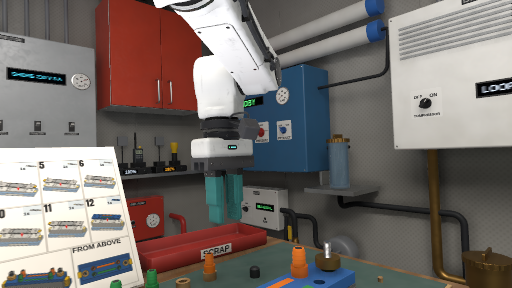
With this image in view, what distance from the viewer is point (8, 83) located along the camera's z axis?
1.479 metres

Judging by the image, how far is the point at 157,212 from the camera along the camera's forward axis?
79.57 inches

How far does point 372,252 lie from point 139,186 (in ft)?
4.820

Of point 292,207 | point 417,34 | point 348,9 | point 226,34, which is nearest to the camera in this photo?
point 226,34

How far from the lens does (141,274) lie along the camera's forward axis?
58.0cm

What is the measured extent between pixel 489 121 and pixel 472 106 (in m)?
0.066

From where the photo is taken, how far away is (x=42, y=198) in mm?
553

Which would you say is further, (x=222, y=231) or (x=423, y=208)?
(x=423, y=208)

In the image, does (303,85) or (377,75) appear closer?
(377,75)

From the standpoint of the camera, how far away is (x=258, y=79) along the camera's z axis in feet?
1.485

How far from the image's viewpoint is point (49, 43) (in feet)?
5.248

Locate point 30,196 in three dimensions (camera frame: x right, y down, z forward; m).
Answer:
(-0.398, 0.093, 0.544)

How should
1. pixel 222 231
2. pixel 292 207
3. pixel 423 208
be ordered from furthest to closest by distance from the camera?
pixel 292 207 → pixel 423 208 → pixel 222 231

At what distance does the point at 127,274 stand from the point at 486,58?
3.727 ft

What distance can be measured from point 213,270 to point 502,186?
1.134 m

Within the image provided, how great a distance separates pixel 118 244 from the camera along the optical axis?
23.04 inches

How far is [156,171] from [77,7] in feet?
3.562

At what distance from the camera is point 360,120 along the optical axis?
5.034 ft

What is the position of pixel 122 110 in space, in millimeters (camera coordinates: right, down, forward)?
(-836, -210, 1930)

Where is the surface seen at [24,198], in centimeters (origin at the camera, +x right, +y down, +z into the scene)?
(-40.3, 9.5, 53.7)

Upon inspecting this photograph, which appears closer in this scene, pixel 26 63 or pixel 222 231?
pixel 222 231

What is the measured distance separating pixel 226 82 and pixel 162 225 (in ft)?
5.857

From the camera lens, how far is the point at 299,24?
1.811 m
